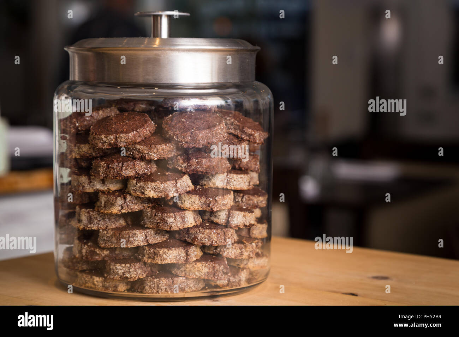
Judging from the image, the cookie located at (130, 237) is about 6.2 centimeters long.
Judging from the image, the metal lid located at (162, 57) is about 16.6 centimeters long.
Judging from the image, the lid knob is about 5.1 centimeters long.
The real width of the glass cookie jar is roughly 19.4 centimeters.
